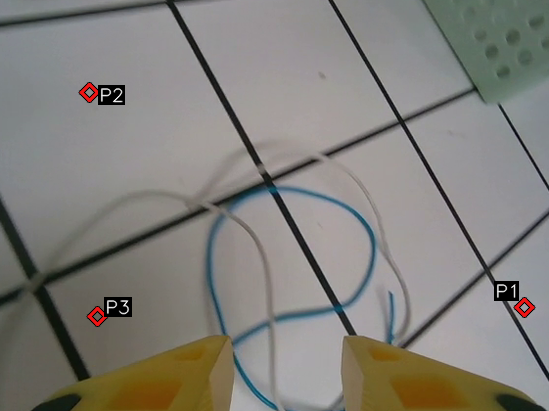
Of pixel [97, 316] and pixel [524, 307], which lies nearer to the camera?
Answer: pixel [97, 316]
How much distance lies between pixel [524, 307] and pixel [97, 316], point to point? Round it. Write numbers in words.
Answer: twenty-three centimetres
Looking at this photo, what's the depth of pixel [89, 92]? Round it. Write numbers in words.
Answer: sixteen centimetres
